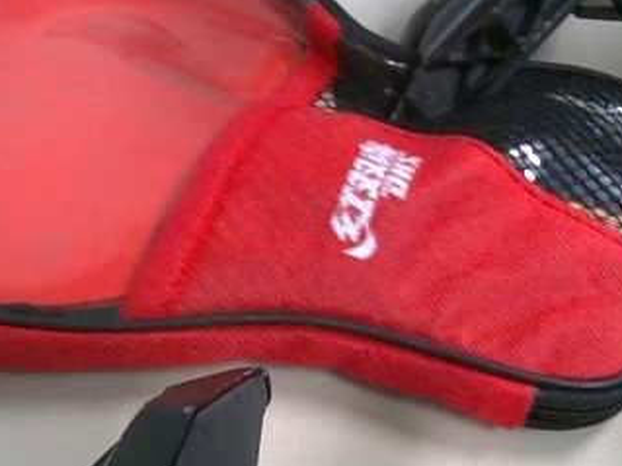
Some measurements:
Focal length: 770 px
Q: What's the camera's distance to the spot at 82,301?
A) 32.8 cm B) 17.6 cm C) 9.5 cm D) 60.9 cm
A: B
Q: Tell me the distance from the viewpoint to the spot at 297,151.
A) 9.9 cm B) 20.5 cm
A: B
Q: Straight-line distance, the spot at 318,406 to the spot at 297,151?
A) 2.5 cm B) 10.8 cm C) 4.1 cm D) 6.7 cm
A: D
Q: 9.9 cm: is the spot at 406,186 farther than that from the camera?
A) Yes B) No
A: A
